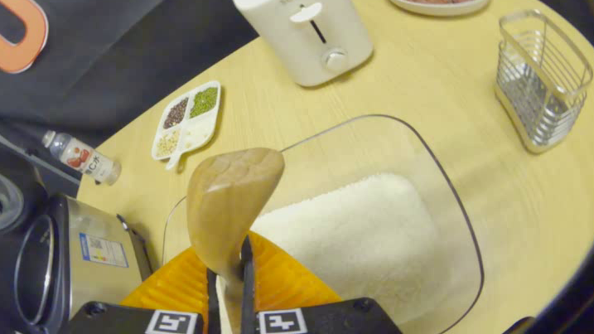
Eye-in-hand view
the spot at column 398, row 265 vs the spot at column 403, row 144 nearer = the spot at column 398, row 265
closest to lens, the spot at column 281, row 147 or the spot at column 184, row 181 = the spot at column 281, row 147
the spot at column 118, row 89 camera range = 56.9 centimeters
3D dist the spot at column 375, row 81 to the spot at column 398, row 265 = 23.7 centimeters
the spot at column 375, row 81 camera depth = 31.1 centimeters
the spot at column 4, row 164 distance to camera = 16.9 centimeters
